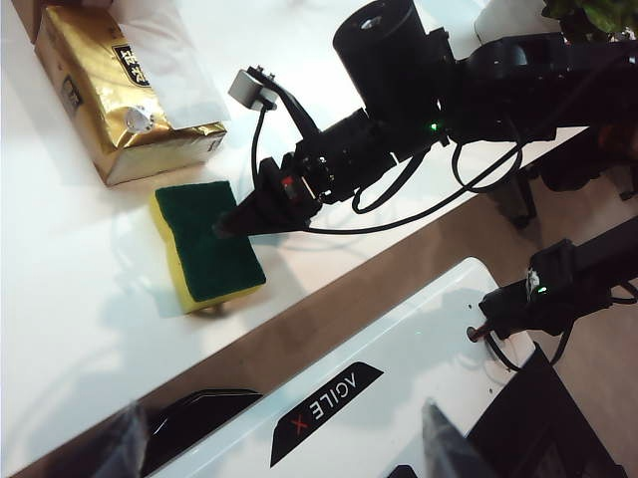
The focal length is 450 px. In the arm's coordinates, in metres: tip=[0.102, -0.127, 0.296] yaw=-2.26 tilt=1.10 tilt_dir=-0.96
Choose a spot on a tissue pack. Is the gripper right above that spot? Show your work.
Tissue pack: pixel (121, 90)
Where the gripper would land: (107, 473)
Offset right in the picture: about -0.065 m, after correcting for the viewing angle (in raw pixels, the point is right of the landing spot)
Offset up in the picture: about 0.263 m
Picture right, in the arm's axes = (cos(yaw), sin(yaw)) = (cos(-2.26), sin(-2.26)) = (-0.636, -0.772)
Picture up, in the arm's axes = (-sin(yaw), cos(yaw)) = (0.772, -0.636)
Move = offset right * picture right + offset up * picture up = -0.065 * (-0.636, -0.772) + 0.263 * (0.772, -0.636) = (0.244, -0.117) m
Target = tip + move = (0.102, -0.127) + (0.244, -0.117) = (0.346, -0.244) m
Distance to move = sqrt(0.244^2 + (-0.117)^2) = 0.271 m
Lined up (within 0.02 m)? 0.271 >= 0.02, so no
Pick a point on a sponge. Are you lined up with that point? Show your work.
Sponge: pixel (204, 244)
Where the gripper would land: (107, 473)
Offset right in the picture: about 0.029 m
Offset up in the picture: about 0.174 m
Picture right, in the arm's axes = (cos(yaw), sin(yaw)) = (cos(-2.26), sin(-2.26)) = (-0.636, -0.772)
Picture up, in the arm's axes = (-sin(yaw), cos(yaw)) = (0.772, -0.636)
Move = offset right * picture right + offset up * picture up = 0.029 * (-0.636, -0.772) + 0.174 * (0.772, -0.636) = (0.116, -0.133) m
Target = tip + move = (0.102, -0.127) + (0.116, -0.133) = (0.218, -0.260) m
Distance to move = sqrt(0.116^2 + (-0.133)^2) = 0.176 m
Lined up (within 0.02 m)? 0.176 >= 0.02, so no
